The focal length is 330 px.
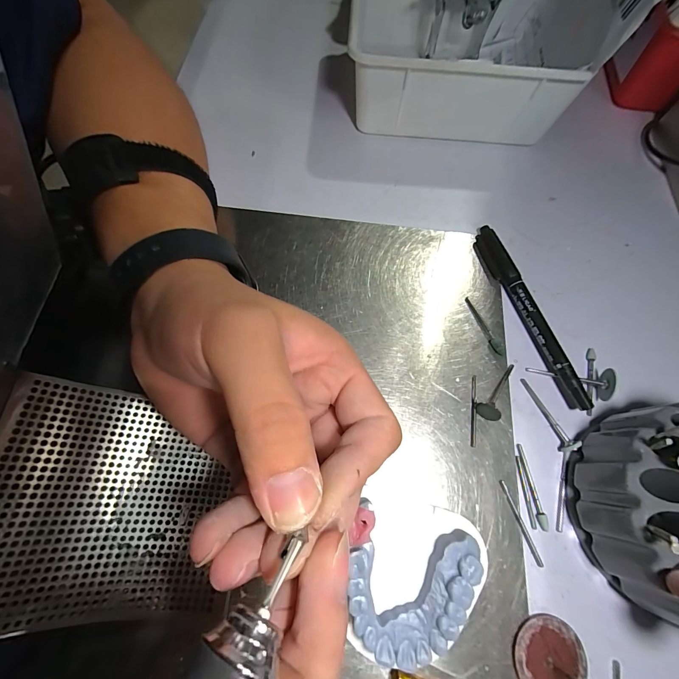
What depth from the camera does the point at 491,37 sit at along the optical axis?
0.30 m

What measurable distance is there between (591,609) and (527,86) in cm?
31.8

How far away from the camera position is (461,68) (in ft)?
0.71

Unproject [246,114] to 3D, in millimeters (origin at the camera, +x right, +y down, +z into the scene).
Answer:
(-83, -200, 292)

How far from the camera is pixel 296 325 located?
0.13 metres

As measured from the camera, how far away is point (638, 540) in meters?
0.14

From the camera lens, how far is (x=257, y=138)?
0.28 m

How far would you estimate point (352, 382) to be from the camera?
134 millimetres

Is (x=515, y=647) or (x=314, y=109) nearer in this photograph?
(x=515, y=647)

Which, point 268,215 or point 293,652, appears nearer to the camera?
point 293,652

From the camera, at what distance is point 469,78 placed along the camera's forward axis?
223 mm

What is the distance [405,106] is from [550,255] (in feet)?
0.52

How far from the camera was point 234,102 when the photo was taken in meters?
0.30

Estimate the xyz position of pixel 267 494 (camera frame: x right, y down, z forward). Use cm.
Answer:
(-2.0, 4.3, 9.2)

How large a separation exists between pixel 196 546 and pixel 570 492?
195 millimetres

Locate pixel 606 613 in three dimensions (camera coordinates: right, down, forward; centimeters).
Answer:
(13.5, 13.9, 16.6)

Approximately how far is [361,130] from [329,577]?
1.010ft

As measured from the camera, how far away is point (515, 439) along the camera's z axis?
0.20m

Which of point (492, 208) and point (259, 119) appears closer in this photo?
point (492, 208)

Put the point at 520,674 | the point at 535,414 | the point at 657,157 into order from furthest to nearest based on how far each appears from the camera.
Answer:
the point at 657,157 > the point at 535,414 > the point at 520,674

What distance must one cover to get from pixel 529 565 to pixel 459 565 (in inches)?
2.23

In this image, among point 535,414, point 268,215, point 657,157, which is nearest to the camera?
point 535,414

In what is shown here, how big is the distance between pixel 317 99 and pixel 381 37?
10.7 centimetres
